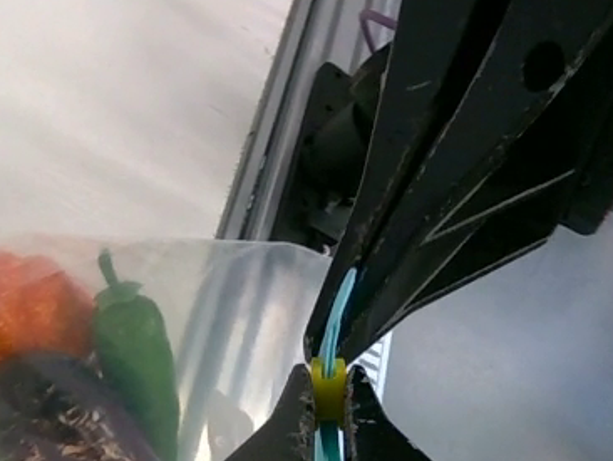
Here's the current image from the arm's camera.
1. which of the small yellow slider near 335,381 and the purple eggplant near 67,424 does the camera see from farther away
The purple eggplant.
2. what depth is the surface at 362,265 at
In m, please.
0.152 m.
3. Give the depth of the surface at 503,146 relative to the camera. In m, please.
0.137 m.
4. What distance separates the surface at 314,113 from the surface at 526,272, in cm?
27.2 cm.
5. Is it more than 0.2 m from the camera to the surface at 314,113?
Yes.
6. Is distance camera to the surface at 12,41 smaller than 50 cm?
Yes.
